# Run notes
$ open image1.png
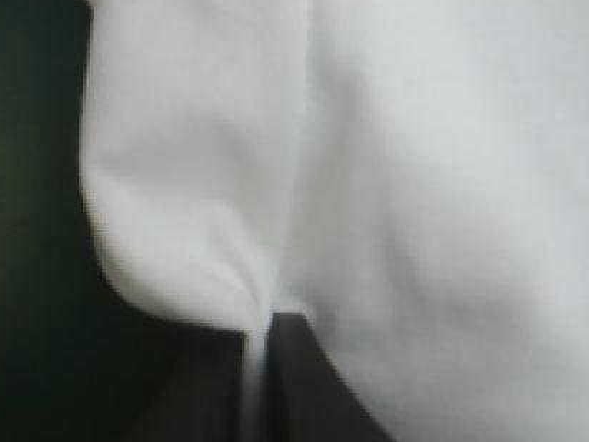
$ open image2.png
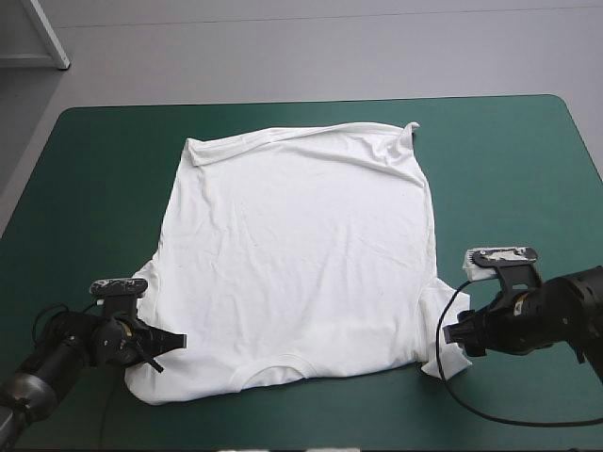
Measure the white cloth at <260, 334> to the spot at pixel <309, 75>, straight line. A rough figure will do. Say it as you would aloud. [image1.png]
Forty-two millimetres.
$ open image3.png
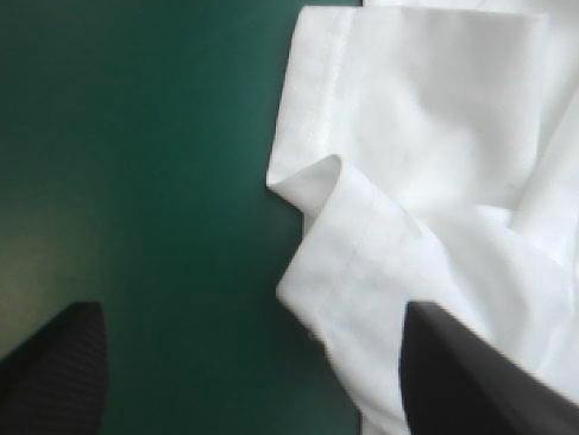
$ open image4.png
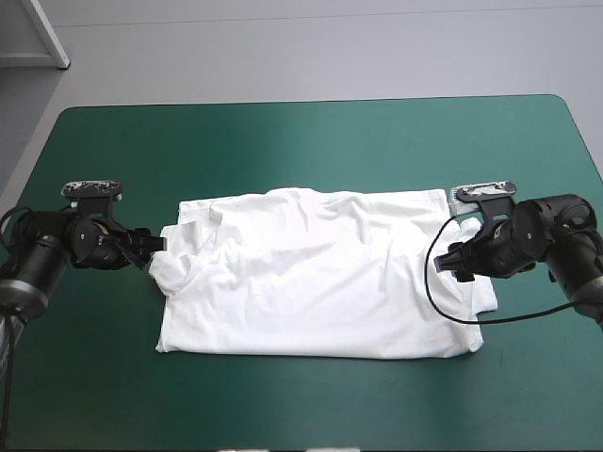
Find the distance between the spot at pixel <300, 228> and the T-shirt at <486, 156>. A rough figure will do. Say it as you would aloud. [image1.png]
Thirty-two millimetres.
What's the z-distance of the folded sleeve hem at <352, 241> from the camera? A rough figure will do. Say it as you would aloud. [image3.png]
Two hundred five millimetres.
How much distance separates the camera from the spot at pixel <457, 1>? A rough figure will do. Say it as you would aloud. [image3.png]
Two hundred thirty-two millimetres.
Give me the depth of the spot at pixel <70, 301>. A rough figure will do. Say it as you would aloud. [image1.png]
One hundred fifteen millimetres.
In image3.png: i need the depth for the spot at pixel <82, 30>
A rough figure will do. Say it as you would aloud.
Two hundred twenty-seven millimetres.
